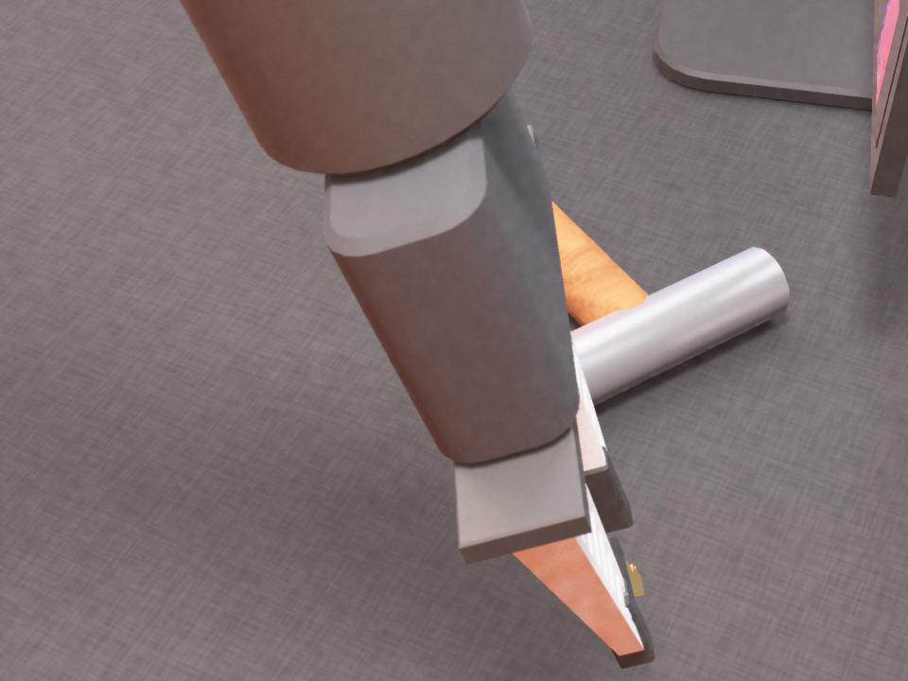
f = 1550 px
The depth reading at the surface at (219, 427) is 0.535 meters.
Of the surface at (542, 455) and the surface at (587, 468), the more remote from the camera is the surface at (587, 468).
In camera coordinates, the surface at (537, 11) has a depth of 0.708 meters.
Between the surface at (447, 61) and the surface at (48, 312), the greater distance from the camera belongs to the surface at (48, 312).
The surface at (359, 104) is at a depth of 0.250 meters.
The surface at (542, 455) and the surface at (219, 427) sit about 0.267 meters from each other.
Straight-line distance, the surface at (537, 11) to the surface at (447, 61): 0.472 meters.
